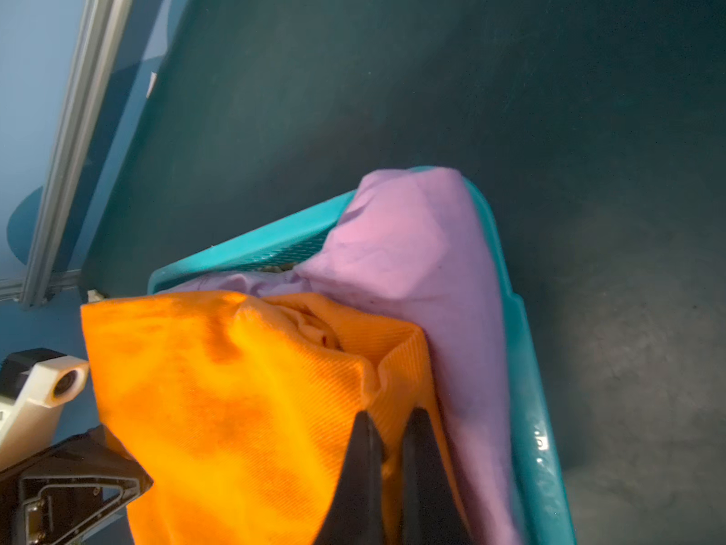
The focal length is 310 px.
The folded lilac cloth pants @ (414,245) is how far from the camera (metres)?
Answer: 0.119 m from the camera.
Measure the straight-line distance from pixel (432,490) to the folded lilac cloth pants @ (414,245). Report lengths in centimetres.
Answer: The distance is about 7.6 cm.
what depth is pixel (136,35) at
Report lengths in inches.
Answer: Estimated at 16.2 in.
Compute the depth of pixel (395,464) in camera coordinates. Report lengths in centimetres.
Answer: It's roughly 8.2 cm from the lens.
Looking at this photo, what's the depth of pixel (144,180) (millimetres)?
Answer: Roughly 533 mm.
